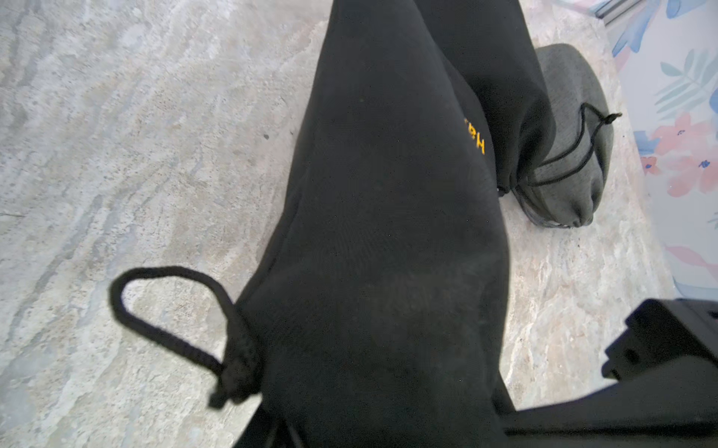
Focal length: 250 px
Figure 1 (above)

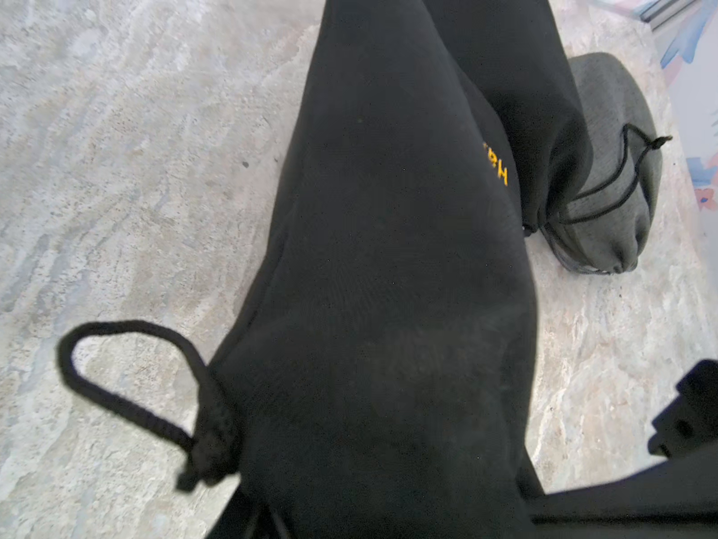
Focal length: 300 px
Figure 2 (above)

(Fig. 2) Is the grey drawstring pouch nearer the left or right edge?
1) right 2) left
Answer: 1
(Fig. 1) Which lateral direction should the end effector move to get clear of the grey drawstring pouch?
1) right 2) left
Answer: 2
